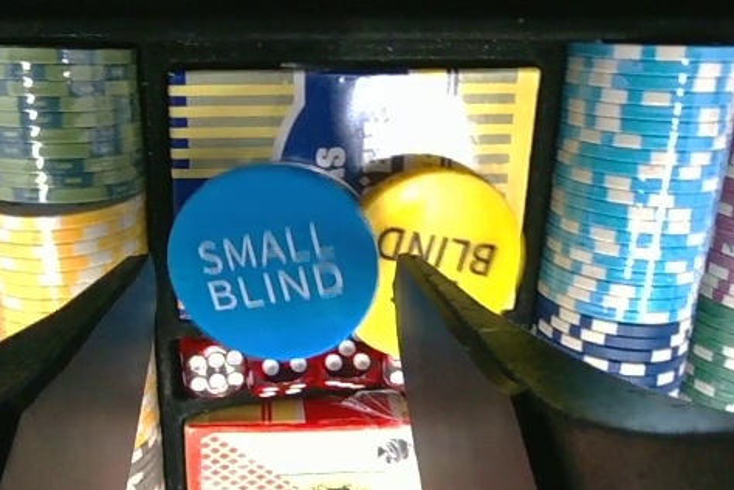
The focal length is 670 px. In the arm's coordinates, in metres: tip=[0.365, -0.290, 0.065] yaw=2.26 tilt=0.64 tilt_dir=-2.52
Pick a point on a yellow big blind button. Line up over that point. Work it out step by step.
Yellow big blind button: pixel (443, 219)
Where the gripper would land: (274, 273)
Error right in the picture ≈ 0.042 m
Error up in the picture ≈ 0.007 m
Picture right, in the arm's axes = (cos(yaw), sin(yaw)) = (cos(2.26), sin(2.26)) = (-0.636, 0.772)
Picture up, in the arm's axes = (-sin(yaw), cos(yaw)) = (-0.772, -0.636)
Move = error right × picture right + error up × picture up = 0.042 × (-0.636, 0.772) + 0.007 × (-0.772, -0.636) = (-0.032, 0.028) m
New position = tip + move = (0.365, -0.290) + (-0.032, 0.028) = (0.333, -0.262) m
Distance to move = √((-0.032)² + 0.028²) = 0.043 m
Already lined up (within 0.02 m)? 0.043 ≥ 0.02, so no
